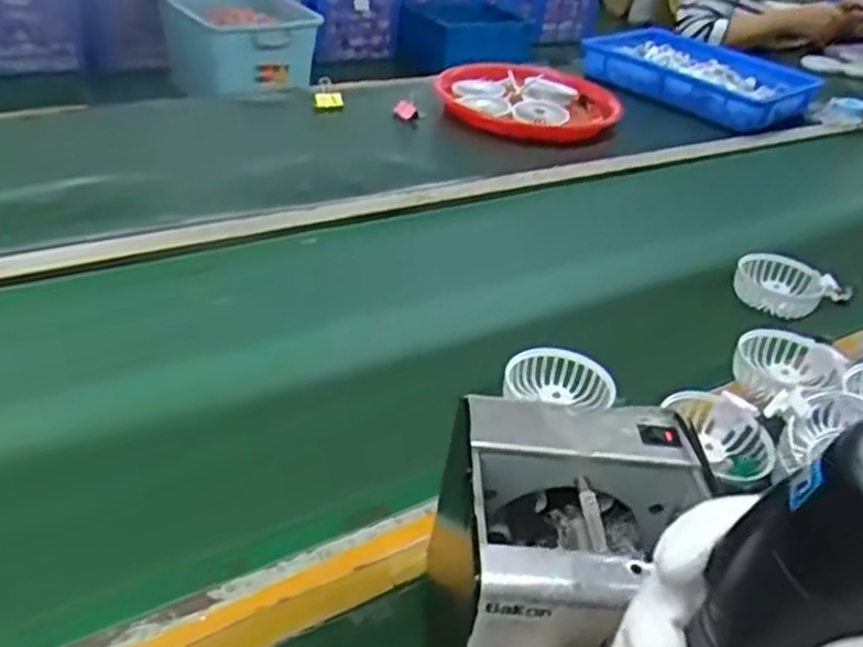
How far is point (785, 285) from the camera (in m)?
0.818
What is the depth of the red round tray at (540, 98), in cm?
119.7
